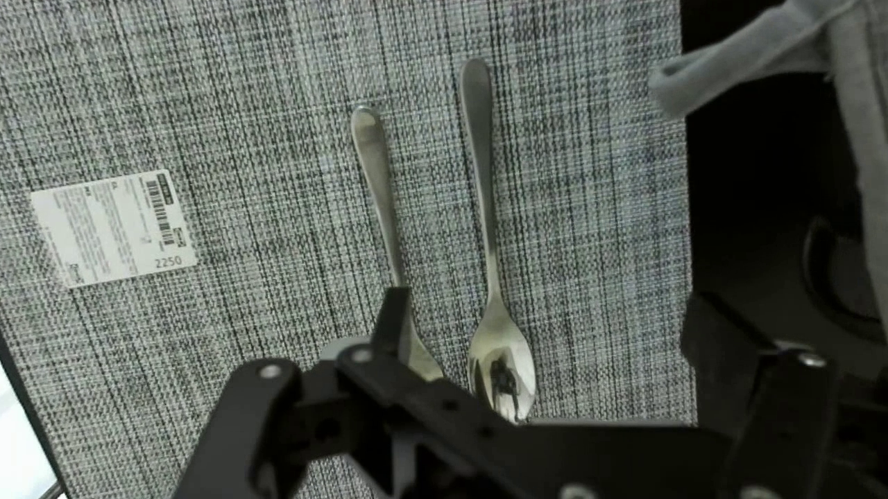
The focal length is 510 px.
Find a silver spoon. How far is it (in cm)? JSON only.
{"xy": [490, 256], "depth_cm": 23.8}
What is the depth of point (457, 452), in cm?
8.0
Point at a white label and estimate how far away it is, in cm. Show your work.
Location: (114, 228)
Opposite edges: (46, 241), (183, 216)
Apparent size = sqrt((183 - 46)**2 + (241 - 216)**2) = 139 px
Actual size ~ 6.1 cm
Distance from the camera = focal length * actual size / apparent size = 510 * 6.1 / 139 = 22.4 cm
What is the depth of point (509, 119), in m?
0.227
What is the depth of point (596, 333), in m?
0.258
